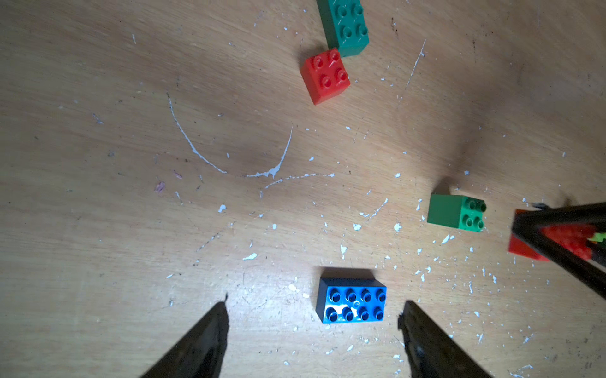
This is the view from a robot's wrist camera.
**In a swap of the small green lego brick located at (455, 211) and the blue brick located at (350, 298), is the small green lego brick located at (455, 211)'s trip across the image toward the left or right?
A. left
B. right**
A

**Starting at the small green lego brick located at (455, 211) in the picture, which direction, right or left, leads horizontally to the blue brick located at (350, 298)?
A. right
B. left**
B

